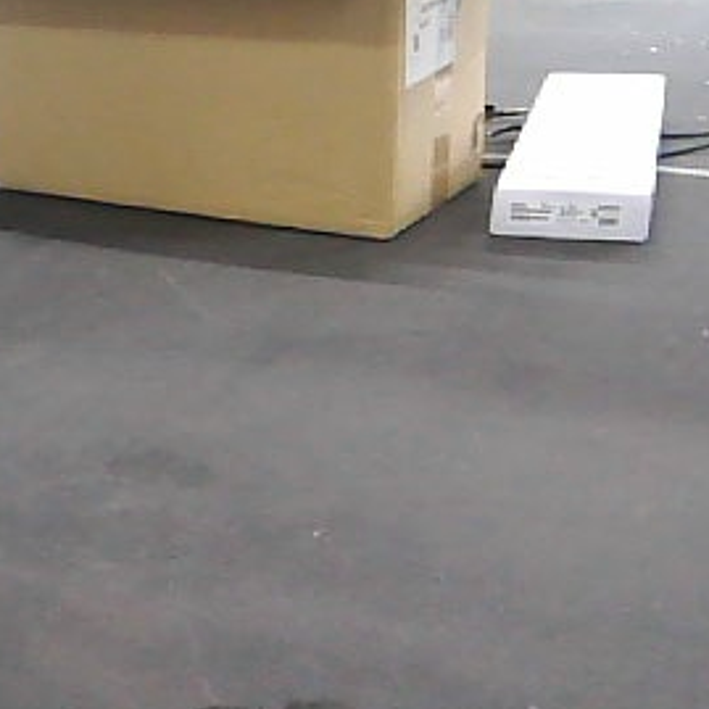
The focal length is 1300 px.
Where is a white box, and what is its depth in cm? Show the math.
Location: (578, 180)
Edges: (513, 148), (655, 162)
Apparent size = sqrt((655 - 513)^2 + (162 - 148)^2) = 143 px
True size: about 13.8 cm
Distance from the camera = focal length * true size / apparent size = 1300 * 13.8 / 143 = 125.5 cm
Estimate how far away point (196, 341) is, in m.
0.979
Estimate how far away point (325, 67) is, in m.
1.150
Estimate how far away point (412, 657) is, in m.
0.606
